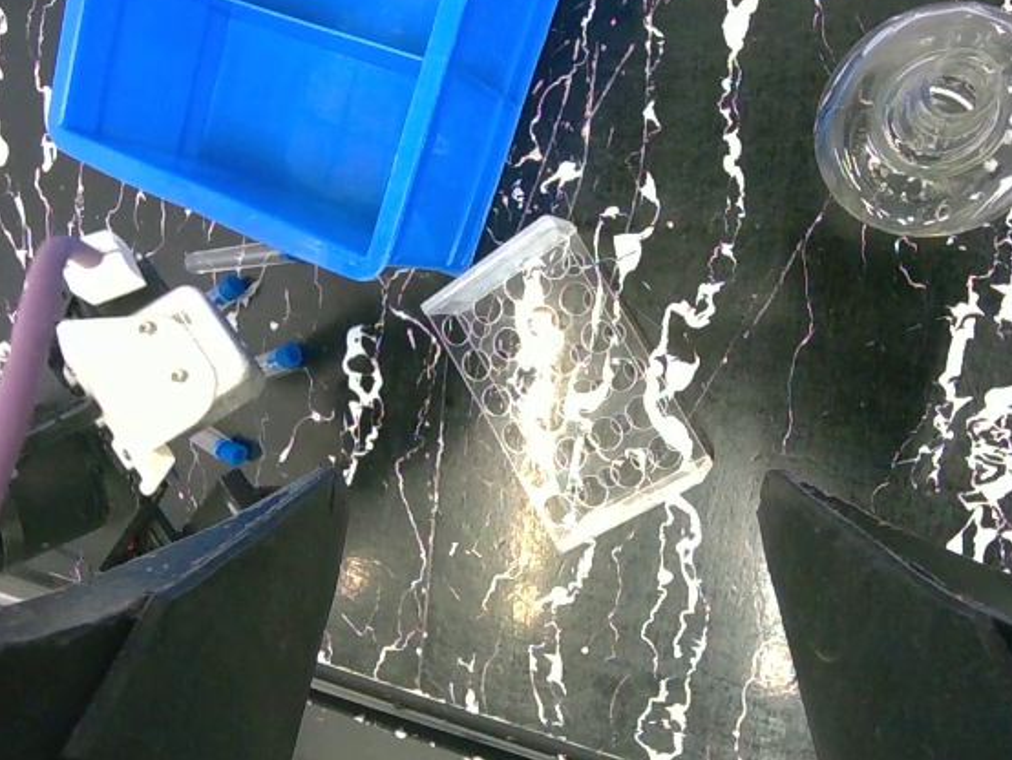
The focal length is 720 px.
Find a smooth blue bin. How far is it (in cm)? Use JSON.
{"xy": [326, 106], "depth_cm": 37.5}
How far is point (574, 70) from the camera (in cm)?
33.3
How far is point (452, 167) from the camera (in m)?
0.31
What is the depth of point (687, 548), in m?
0.34
